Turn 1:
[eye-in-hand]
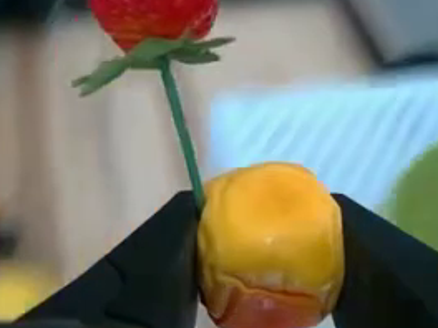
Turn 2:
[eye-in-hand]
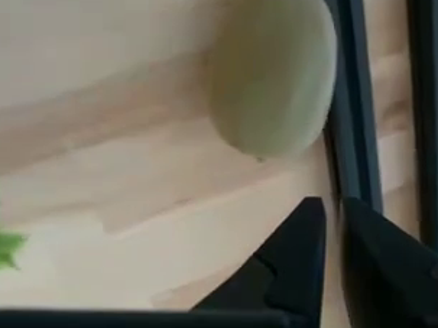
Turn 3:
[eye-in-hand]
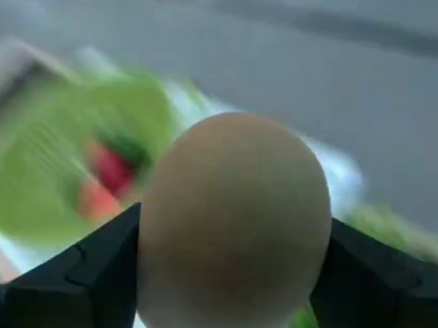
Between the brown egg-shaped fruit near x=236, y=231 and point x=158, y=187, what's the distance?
The Euclidean distance from the brown egg-shaped fruit near x=236, y=231 to point x=158, y=187 measures 2.2 centimetres.
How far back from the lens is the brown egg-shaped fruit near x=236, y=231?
From where the picture was taken, the brown egg-shaped fruit near x=236, y=231 is about 7.8 centimetres away.
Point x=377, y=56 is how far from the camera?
Point x=377, y=56 has a depth from the camera of 160.3 centimetres.
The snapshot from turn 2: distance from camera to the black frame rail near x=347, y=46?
The picture puts the black frame rail near x=347, y=46 at a depth of 21.0 centimetres.
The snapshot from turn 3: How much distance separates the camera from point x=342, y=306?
Relative to the camera, point x=342, y=306 sits at a depth of 8.0 centimetres.
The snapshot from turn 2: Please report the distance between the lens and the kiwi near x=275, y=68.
The kiwi near x=275, y=68 sits 18.5 centimetres from the camera.
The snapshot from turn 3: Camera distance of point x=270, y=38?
The distance between the lens and point x=270, y=38 is 179.7 centimetres.
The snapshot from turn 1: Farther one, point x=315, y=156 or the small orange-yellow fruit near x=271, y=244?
Of point x=315, y=156 and the small orange-yellow fruit near x=271, y=244, the one with the larger depth is point x=315, y=156.
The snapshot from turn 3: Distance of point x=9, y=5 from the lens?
The distance between the lens and point x=9, y=5 is 254.1 centimetres.
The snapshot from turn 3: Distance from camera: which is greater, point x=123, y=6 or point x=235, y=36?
Between point x=235, y=36 and point x=123, y=6, the one that lies farther from the camera is point x=123, y=6.
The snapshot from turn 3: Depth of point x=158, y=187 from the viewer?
From the look of it, point x=158, y=187 is 8.4 centimetres from the camera.
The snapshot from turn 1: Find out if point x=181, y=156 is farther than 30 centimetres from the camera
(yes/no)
yes
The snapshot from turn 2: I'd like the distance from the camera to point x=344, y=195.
Point x=344, y=195 sits 24.9 centimetres from the camera.
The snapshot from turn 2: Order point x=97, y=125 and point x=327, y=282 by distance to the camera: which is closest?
Of point x=97, y=125 and point x=327, y=282, nearest the camera position is point x=97, y=125.
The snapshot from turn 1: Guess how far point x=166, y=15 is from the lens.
Point x=166, y=15 appears at a camera distance of 10.6 centimetres.
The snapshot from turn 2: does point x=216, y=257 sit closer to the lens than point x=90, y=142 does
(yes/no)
no
